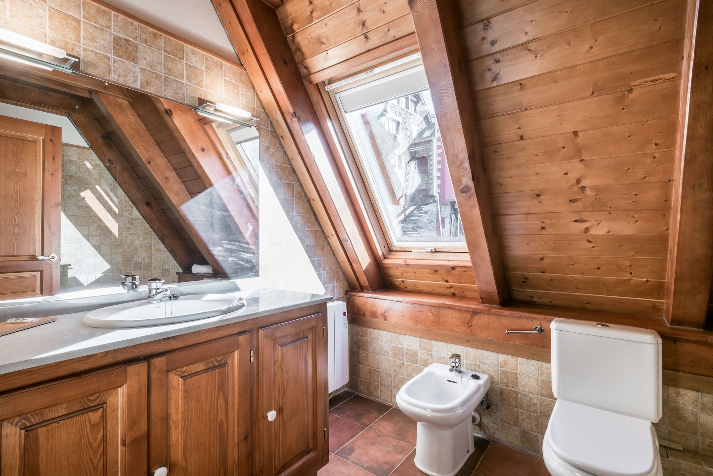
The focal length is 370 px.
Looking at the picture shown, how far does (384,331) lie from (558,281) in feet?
3.99

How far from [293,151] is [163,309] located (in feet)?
4.12

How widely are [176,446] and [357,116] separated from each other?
1919 mm

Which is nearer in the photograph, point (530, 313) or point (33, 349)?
point (33, 349)

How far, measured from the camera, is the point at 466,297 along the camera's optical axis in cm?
250

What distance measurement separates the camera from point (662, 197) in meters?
1.63

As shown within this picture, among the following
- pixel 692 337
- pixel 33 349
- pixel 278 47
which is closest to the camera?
pixel 33 349

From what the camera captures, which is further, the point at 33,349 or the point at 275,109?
the point at 275,109

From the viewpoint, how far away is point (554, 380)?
1.84 m

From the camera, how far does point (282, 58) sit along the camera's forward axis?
2.04 metres

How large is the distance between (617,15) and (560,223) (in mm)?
938

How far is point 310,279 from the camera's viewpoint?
103 inches

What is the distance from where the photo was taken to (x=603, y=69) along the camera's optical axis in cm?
148

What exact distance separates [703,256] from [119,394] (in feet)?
7.33

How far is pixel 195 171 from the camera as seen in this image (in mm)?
1992

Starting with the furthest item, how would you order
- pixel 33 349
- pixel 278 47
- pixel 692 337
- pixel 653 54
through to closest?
pixel 278 47 > pixel 692 337 > pixel 653 54 > pixel 33 349

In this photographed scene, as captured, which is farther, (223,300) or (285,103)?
(285,103)

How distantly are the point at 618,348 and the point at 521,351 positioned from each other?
52 cm

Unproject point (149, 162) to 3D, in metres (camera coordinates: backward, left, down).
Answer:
(-1.77, 1.00, -0.36)

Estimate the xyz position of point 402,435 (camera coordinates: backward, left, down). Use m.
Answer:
(-2.28, -0.28, 1.22)

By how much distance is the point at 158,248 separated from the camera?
1797 millimetres

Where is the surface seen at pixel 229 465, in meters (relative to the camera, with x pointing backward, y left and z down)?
(-1.43, 0.50, 0.88)

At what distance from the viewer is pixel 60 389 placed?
1.02 m
